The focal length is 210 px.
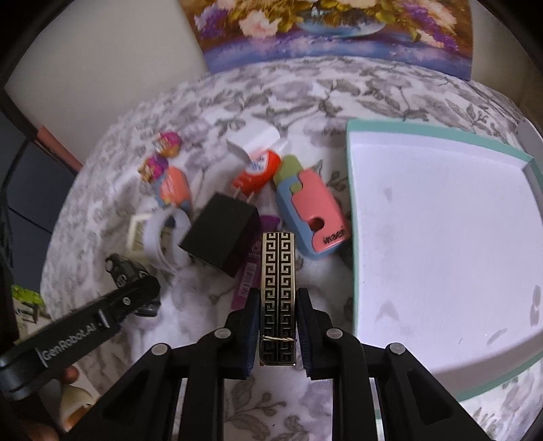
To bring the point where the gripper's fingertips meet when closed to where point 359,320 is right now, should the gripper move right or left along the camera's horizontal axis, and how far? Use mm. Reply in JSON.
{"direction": "right", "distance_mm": 58}

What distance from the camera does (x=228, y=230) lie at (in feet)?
0.45

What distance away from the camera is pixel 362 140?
0.567 feet

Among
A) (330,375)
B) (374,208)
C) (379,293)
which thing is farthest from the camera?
(374,208)

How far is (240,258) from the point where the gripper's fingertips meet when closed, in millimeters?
38

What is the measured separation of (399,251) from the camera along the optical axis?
5.36 inches

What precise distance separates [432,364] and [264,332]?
0.418 ft

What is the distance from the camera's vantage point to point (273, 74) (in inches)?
11.13

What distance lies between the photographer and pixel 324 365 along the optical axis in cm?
6.5

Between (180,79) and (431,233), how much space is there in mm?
650

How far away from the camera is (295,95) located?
237 millimetres

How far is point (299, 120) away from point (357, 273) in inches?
7.43

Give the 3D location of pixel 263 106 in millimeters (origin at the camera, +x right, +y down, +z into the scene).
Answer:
(-15, -181, 245)

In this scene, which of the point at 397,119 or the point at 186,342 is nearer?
the point at 186,342

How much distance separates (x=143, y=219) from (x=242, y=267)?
130 mm

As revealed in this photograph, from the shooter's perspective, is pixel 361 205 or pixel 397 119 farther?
pixel 397 119

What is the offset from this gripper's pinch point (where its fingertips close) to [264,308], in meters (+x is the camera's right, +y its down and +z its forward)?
(-0.007, 0.002, -0.018)

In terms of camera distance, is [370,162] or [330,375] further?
[370,162]

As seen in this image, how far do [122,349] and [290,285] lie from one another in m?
0.22

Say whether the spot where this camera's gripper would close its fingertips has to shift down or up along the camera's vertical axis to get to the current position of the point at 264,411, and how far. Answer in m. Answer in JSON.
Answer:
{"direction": "down", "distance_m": 0.096}

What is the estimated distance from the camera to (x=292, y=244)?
12.3 centimetres

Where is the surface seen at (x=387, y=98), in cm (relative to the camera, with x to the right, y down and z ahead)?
(14.7, -18.4, 19.9)

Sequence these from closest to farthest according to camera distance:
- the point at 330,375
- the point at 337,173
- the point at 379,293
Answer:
1. the point at 330,375
2. the point at 379,293
3. the point at 337,173

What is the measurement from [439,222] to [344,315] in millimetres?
110

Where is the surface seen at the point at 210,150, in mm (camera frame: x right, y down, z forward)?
(-81, -111, 237)

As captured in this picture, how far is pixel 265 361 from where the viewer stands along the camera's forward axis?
10.2 centimetres

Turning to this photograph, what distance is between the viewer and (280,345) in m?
0.10
